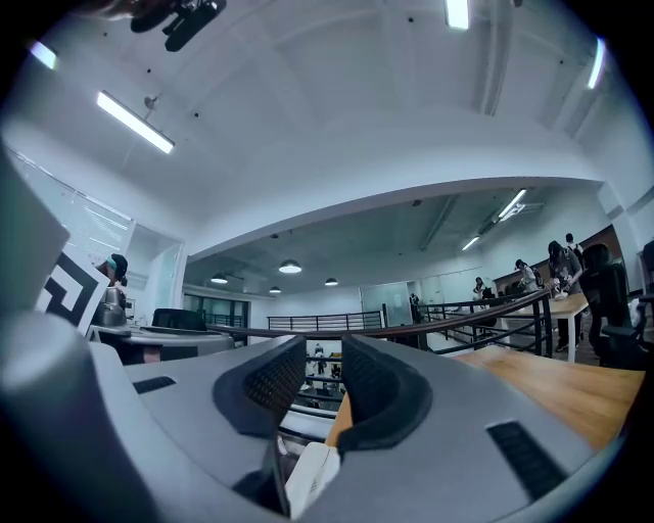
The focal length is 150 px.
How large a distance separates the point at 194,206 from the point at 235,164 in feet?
3.825

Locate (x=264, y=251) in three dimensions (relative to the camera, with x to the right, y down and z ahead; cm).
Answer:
(-229.0, -22.1, 551.9)

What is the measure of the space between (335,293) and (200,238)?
569.5cm

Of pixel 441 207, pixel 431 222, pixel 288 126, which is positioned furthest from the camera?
pixel 431 222

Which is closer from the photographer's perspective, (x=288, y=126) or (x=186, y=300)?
(x=288, y=126)

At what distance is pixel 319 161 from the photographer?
5.878ft

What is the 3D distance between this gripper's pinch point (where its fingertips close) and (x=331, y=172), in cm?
188.0

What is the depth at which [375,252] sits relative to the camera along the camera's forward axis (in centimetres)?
626.8

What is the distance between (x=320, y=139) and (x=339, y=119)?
0.471m

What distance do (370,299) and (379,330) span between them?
6.060 metres

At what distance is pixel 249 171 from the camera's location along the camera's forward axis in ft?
7.624

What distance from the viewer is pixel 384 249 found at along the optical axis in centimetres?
588.6

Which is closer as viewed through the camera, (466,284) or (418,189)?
(418,189)

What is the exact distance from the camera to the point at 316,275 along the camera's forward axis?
717.4cm

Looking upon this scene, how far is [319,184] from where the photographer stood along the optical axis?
5.451ft

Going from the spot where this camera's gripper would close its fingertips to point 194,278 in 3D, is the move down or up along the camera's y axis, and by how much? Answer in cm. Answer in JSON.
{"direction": "down", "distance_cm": 64.0}

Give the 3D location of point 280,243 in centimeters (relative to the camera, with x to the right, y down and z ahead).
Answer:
(-151.1, -47.4, 504.3)

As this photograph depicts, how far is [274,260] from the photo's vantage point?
625.7 centimetres

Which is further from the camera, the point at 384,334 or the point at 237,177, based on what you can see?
the point at 237,177

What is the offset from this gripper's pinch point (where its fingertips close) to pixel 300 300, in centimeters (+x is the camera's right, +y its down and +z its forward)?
(-117.9, 203.3, 712.2)

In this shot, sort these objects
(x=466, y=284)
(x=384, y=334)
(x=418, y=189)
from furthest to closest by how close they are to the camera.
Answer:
(x=466, y=284), (x=418, y=189), (x=384, y=334)

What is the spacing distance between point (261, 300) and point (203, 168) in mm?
6348

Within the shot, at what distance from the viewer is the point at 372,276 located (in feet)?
21.353

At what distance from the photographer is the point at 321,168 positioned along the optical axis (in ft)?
5.719

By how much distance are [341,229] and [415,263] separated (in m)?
3.884

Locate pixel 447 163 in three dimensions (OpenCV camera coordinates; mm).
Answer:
(1252, -967, 1194)

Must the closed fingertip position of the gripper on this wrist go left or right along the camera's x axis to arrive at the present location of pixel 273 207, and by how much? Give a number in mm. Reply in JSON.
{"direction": "left", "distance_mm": 642}
